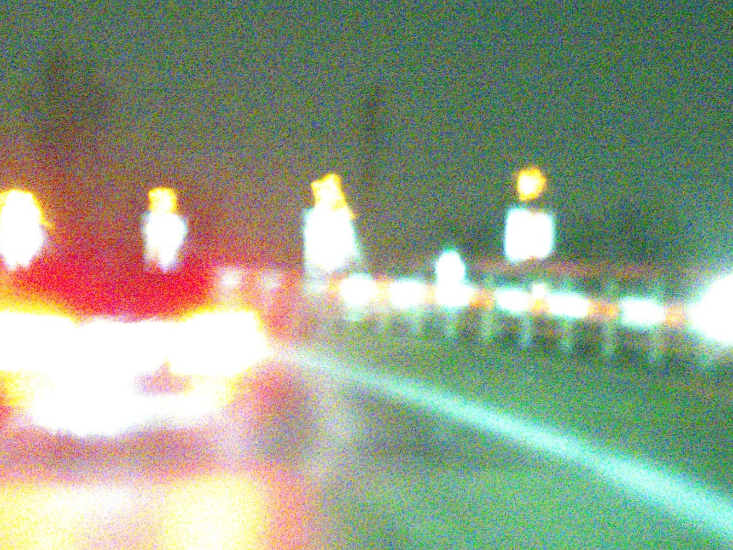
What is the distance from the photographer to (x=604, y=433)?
13805mm

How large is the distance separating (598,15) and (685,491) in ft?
48.1

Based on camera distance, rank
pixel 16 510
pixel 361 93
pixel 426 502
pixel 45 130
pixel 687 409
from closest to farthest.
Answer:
pixel 16 510 → pixel 426 502 → pixel 687 409 → pixel 361 93 → pixel 45 130

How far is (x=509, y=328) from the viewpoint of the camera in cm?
2507

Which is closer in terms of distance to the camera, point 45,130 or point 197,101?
point 197,101

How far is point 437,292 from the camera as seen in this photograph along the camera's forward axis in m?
27.5

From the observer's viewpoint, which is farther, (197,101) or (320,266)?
(197,101)

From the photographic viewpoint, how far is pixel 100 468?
38.9 ft

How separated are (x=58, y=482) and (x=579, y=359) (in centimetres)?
1107

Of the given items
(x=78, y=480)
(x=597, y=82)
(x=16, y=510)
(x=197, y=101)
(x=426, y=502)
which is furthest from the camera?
(x=197, y=101)

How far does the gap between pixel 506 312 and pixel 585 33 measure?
3.83 metres

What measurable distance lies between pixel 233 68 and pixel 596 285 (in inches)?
740

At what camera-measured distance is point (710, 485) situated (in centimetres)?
1101

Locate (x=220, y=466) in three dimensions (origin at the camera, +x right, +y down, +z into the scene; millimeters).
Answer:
(-914, 1193, 11762)

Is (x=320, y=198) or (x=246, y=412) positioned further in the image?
(x=320, y=198)

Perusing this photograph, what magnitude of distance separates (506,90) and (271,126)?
8045mm

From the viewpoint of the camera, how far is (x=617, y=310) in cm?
2153

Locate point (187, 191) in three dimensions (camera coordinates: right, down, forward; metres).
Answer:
(-3.79, -1.75, 39.65)

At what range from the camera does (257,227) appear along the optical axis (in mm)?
39757

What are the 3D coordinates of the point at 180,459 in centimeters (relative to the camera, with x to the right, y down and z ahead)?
(-119, 117, 1199)

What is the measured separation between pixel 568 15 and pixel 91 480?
14.8 m

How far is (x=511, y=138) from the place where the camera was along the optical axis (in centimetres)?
2500

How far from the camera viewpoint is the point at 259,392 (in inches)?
466
